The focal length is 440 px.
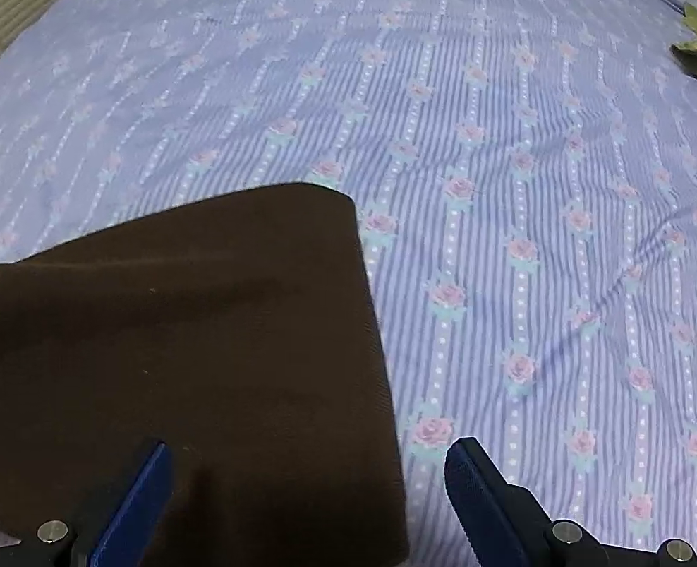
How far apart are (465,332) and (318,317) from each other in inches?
3.66

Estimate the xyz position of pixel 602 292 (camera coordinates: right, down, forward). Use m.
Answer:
(0.170, 0.003, 0.257)

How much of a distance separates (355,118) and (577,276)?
0.675ft

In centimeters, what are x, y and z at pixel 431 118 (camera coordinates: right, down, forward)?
(7.0, -13.5, 33.7)

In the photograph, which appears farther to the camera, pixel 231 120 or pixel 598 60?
pixel 598 60

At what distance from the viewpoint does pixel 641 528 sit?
0.177m

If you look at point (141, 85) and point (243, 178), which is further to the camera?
point (141, 85)

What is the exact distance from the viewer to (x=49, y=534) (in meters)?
0.059

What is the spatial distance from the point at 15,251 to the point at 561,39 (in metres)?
0.617

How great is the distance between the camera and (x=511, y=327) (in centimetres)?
24.6

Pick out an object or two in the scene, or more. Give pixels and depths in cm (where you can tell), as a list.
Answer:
- folded dark brown knit pants [189, 359]
- striped floral bedsheet [443, 83]: 36.3 cm

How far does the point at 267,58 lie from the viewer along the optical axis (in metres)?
0.392

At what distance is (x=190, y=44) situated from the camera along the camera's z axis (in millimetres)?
433

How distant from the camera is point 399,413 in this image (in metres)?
0.222

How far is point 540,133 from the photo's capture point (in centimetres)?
33.1

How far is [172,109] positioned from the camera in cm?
36.1

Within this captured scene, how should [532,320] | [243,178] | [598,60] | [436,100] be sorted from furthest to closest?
1. [598,60]
2. [436,100]
3. [243,178]
4. [532,320]

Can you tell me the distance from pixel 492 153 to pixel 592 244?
102 mm
